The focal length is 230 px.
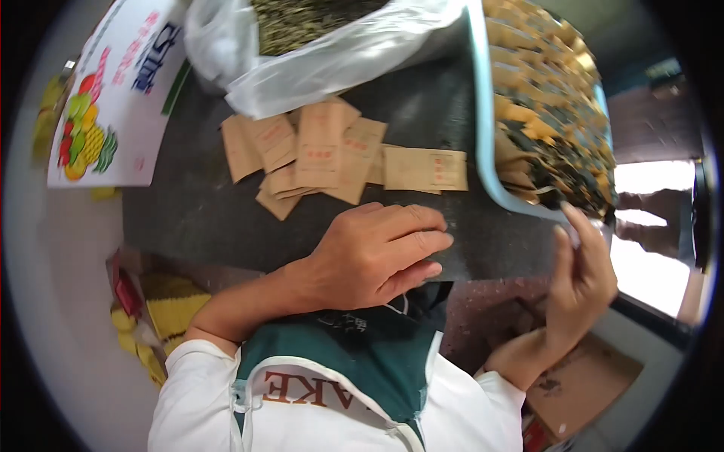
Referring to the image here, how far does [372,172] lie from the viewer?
0.900 feet

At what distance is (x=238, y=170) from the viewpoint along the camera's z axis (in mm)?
288

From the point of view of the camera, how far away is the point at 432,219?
19.1cm

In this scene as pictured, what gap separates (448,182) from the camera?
0.895 feet

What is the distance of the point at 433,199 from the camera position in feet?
0.929

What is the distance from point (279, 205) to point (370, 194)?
0.377ft

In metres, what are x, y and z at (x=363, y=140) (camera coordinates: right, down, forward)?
(0.006, -0.093, 0.274)

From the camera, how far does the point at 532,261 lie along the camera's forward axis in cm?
27.7

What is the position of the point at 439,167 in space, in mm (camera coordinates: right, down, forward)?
(101, -62, 275)

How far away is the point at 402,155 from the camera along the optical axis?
273mm

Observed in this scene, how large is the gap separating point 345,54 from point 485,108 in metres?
0.146

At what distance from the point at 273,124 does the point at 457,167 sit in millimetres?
246

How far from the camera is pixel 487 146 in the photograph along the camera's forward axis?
7.54 inches

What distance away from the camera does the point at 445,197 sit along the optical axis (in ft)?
0.922

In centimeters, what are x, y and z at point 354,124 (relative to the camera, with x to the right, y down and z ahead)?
(-0.6, -11.5, 27.5)
